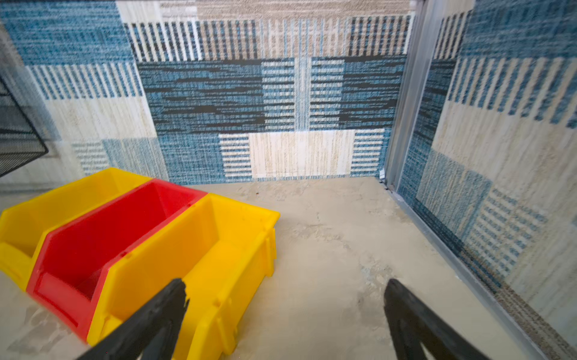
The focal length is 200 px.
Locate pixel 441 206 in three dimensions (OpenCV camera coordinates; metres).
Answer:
(0.293, 0.052, 0.380)

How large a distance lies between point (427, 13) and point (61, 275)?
26.93 inches

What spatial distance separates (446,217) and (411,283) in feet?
0.593

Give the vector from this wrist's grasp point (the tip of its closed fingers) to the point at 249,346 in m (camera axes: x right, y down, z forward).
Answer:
(-0.035, 0.112, 0.114)

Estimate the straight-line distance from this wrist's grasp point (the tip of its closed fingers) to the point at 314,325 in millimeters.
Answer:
169

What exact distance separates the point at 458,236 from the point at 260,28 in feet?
1.651

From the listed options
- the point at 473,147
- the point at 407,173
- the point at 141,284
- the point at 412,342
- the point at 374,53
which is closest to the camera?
the point at 412,342

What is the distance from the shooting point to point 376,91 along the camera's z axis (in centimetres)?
44.9

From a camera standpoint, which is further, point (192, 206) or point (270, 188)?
point (270, 188)

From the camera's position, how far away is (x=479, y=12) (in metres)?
0.294

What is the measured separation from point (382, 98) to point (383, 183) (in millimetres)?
191

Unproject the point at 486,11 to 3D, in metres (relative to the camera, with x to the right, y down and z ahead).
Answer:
(0.283, -0.218, 0.285)

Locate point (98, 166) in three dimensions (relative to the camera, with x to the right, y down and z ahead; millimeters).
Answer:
(-454, -26, 492)

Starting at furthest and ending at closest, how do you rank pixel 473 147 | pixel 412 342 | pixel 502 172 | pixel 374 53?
pixel 374 53 > pixel 473 147 > pixel 502 172 > pixel 412 342

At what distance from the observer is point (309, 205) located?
1.338 feet

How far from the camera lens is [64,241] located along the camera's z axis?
9.68 inches

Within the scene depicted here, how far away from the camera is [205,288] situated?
257mm

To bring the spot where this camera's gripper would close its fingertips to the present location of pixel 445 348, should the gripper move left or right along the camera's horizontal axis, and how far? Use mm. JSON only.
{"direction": "right", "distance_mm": 48}

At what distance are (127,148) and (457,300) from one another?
65.8 centimetres

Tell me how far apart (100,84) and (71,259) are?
1.131 feet

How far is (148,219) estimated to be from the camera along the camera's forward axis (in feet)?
1.117

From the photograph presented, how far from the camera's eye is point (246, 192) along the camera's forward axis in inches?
17.77

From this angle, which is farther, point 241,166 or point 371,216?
point 241,166

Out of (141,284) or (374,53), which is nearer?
(141,284)

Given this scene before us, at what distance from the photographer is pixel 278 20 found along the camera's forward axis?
0.387 m

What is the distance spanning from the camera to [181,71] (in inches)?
16.42

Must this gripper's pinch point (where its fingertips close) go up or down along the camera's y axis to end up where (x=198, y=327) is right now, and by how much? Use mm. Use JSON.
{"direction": "down", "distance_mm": 56}
